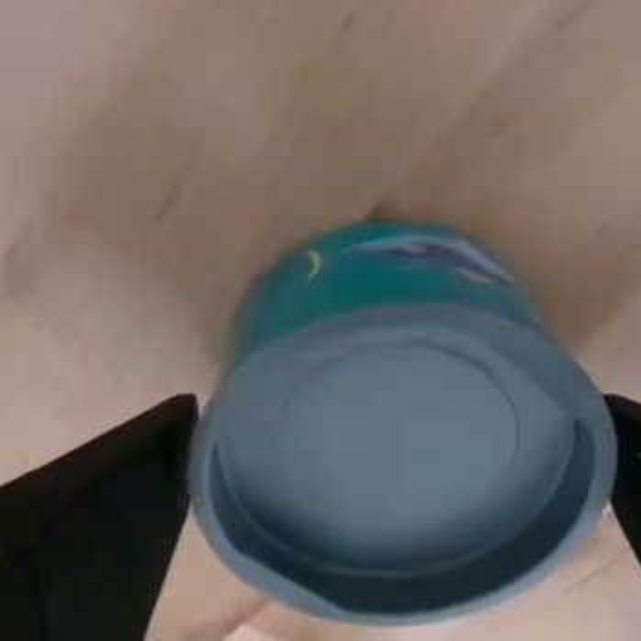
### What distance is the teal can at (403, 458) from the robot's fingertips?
About 0.6 in from the teal can at (403, 458).

